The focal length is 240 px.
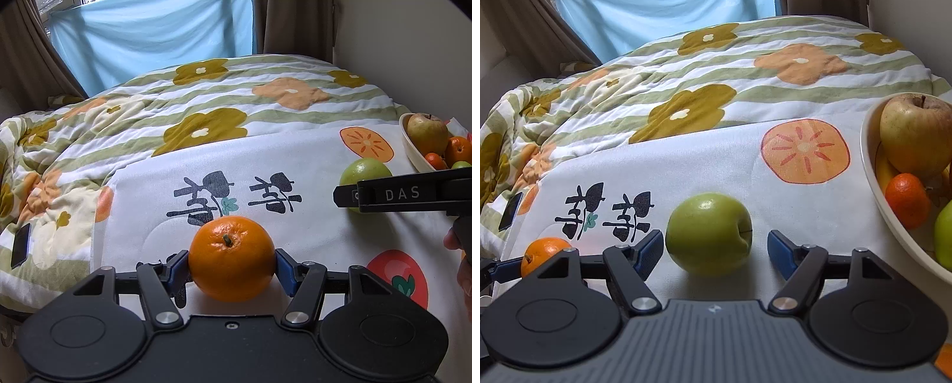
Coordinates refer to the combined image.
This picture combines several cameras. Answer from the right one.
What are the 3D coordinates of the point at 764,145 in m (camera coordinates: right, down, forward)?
(0.045, -0.042, 0.216)

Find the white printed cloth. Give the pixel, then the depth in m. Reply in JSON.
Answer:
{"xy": [711, 160], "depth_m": 0.222}

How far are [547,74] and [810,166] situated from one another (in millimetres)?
1758

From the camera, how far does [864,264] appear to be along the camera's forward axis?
7.9cm

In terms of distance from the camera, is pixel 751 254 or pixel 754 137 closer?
pixel 751 254

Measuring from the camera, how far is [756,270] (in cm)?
15.4

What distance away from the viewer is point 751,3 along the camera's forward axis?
1058 mm

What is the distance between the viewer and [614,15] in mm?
1046

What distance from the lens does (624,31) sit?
1.143 meters

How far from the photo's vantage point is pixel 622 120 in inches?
26.06

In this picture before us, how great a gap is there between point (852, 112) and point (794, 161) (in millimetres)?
386

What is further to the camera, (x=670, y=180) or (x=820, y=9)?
(x=820, y=9)

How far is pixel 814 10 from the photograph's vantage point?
0.929 m

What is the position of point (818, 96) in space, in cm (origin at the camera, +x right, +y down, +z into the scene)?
(25.2, -23.0, 51.5)

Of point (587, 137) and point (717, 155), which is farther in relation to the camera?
point (587, 137)

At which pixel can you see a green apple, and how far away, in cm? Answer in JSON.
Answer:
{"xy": [708, 233], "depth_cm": 11.5}

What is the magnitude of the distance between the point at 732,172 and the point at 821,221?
87 mm

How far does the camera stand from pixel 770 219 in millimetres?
174

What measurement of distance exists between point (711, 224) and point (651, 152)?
161 mm
